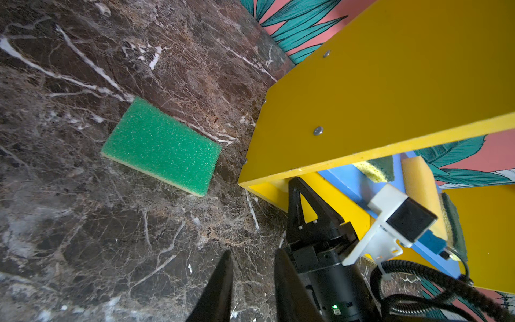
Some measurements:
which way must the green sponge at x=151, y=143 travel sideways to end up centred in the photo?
Right
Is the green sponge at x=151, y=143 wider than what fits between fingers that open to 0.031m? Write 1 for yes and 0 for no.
1
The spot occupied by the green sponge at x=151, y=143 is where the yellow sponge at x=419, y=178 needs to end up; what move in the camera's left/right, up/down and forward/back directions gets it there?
Left: 0.380m; up: 0.047m; back: 0.089m
